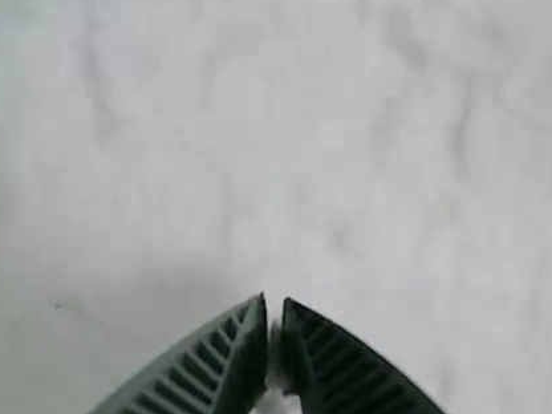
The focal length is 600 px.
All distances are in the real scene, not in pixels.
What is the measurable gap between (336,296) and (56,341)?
0.065m

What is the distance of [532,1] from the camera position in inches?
5.93

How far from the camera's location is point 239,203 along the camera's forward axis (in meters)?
0.145

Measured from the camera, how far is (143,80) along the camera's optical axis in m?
0.152

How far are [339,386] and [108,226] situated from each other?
0.240 feet

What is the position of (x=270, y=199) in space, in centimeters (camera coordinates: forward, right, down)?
(14.4, -0.1, -0.2)

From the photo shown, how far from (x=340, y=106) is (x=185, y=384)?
0.079m

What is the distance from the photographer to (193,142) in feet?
0.485

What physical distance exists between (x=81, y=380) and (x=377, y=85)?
99mm

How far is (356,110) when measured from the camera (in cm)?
14.8

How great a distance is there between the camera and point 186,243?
0.471 feet

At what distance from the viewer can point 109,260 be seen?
0.144m

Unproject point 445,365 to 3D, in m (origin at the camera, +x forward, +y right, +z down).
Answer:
(0.135, 0.039, 0.036)

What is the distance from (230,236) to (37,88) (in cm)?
6.1

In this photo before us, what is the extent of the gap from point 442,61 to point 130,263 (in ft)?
0.300

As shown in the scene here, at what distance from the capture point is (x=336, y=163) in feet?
0.477

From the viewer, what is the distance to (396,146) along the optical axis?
0.145m

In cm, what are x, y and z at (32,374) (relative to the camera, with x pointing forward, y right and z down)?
(13.9, -5.5, 3.8)
